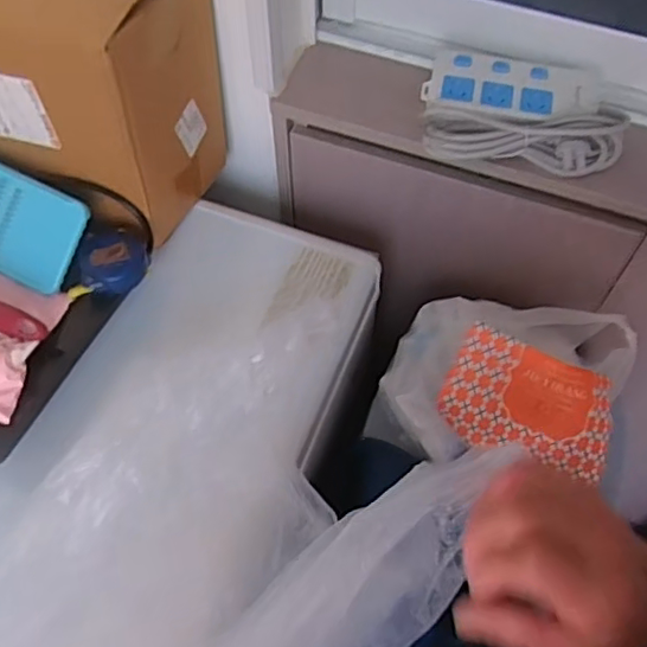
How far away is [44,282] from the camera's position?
69.3cm

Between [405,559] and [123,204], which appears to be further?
[123,204]

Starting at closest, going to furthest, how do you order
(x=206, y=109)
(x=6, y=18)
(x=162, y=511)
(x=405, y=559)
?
(x=405, y=559) → (x=162, y=511) → (x=6, y=18) → (x=206, y=109)

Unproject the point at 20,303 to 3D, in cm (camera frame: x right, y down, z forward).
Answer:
(-29.7, -1.9, 68.2)

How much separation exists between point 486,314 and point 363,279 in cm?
16.4

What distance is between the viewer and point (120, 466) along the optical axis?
1.981 ft

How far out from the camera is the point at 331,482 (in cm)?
75.0

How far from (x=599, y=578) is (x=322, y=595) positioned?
19.4 cm

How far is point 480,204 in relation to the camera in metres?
0.78

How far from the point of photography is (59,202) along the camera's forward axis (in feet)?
2.28

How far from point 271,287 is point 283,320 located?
124mm

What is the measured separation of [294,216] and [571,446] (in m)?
0.47

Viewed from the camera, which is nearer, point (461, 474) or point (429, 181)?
point (461, 474)

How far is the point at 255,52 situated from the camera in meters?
0.75

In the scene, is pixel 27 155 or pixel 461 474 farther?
pixel 27 155

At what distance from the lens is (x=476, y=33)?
0.82m

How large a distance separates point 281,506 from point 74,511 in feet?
0.59

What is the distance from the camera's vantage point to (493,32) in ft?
2.66

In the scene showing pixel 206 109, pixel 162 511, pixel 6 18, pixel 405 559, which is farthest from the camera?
pixel 206 109

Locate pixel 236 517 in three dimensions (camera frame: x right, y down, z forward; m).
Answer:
(-0.075, 0.169, 0.592)

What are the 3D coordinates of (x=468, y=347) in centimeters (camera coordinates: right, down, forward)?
(14.9, 2.5, 69.3)

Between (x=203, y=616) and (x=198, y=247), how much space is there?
408 millimetres

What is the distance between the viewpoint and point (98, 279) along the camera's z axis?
2.264 feet
